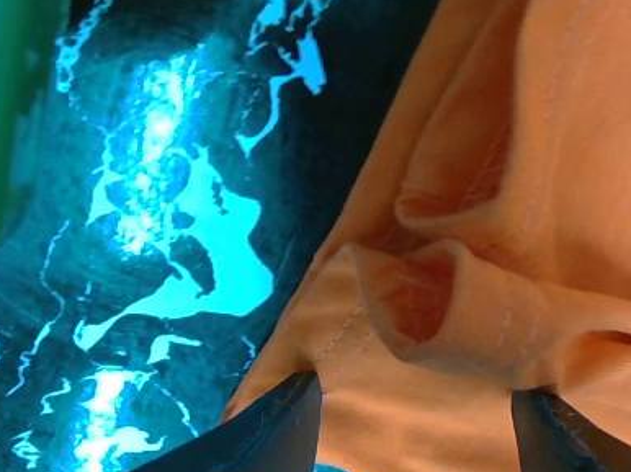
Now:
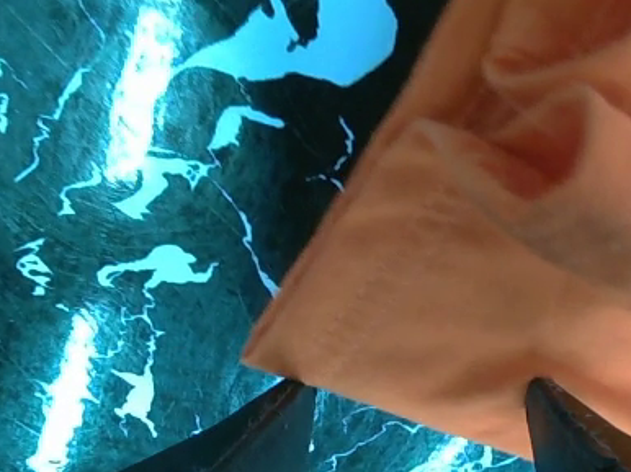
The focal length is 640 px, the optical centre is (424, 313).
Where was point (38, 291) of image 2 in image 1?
[30, 465]
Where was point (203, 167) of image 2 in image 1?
[145, 375]
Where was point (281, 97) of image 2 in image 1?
[196, 327]
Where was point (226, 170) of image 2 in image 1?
[163, 376]
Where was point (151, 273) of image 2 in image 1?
[115, 447]
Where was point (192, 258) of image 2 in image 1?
[146, 434]
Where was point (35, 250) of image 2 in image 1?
[25, 438]
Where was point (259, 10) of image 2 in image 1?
[171, 276]
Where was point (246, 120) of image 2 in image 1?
[172, 343]
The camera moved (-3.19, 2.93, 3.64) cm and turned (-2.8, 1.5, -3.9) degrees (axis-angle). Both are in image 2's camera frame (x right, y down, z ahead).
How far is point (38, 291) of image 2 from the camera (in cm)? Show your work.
In image 1: (30, 465)
Lens distortion: small
Corrected for the turn = (30, 465) rotated by (2.8, -1.5, 3.9) degrees = (2, 407)
Disparity in y = 407 − 291 = 116 px
Pixels from centre = 407 − 313 = 94 px
Depth = (focal length × move down − pixels from centre × move ahead) ÷ disparity = (640 × 2.93 − 94 × 3.64) ÷ 116 = (1875.2 − 342.16) ÷ 116 = 1533.04 ÷ 116 = 13.2 cm
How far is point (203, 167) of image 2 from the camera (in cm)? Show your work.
In image 1: (145, 375)
Lens distortion: small
Corrected for the turn = (145, 375) rotated by (2.8, -1.5, 3.9) degrees = (123, 324)
Disparity in y = 324 − 167 = 157 px
Pixels from centre = 324 − 313 = 11 px
Depth = (focal length × move down − pixels from centre × move ahead) ÷ disparity = (640 × 2.93 − 11 × 3.64) ÷ 157 = (1875.2 − 40.04) ÷ 157 = 1835.16 ÷ 157 = 11.7 cm
